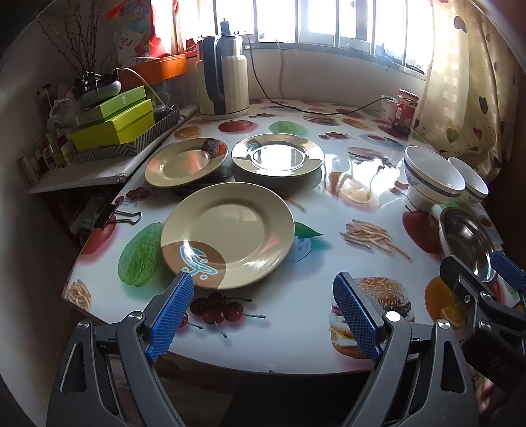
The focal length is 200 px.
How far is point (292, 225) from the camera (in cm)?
21.4
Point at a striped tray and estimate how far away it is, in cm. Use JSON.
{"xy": [132, 148], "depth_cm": 37.8}
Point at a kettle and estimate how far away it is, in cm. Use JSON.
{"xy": [212, 77], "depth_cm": 35.4}
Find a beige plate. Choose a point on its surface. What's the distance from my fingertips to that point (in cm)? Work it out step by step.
Where the fingertips would meet: at (261, 272), depth ≈ 13.1 cm
Beige plate: at (229, 233), depth ≈ 22.3 cm
Ahead = object depth - fingertip depth = 22.3 - 13.1 = 9.2 cm
Right of the fingertips ≈ -3.6 cm
Down from the fingertips ≈ -2.0 cm
Straight-line distance = √(ahead² + right² + down²) = √(9.2² + (-3.6)² + (-2.0)²) = 10.1 cm
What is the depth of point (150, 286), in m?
0.180
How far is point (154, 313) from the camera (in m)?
0.072
